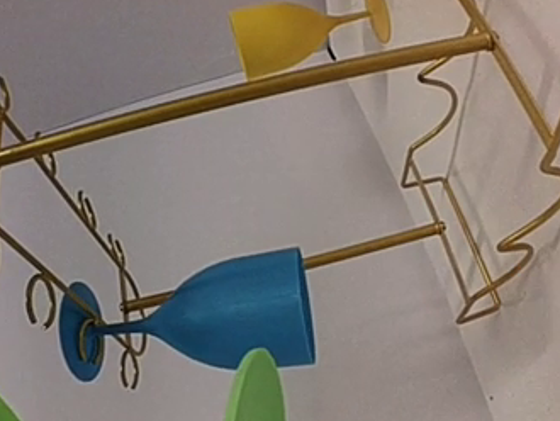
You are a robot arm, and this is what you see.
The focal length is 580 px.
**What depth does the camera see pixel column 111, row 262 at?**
About 816 millimeters.

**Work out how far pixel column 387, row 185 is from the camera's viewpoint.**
Looks like 828 millimeters.

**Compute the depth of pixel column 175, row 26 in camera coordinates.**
880 millimeters or so.

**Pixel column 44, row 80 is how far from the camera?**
893 millimeters or so.

